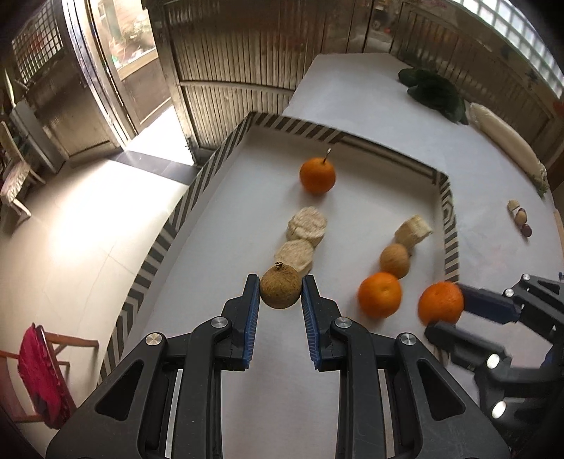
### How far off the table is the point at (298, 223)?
0.7 inches

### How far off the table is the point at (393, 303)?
1.0 inches

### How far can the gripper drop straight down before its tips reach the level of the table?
1.1 inches

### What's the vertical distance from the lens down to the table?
6.3 inches

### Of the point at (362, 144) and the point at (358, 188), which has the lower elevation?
The point at (358, 188)

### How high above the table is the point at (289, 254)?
0.7 inches

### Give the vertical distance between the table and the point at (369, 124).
0.0 inches

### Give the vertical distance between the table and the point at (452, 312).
2.5 inches

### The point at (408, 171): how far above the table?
0.7 inches

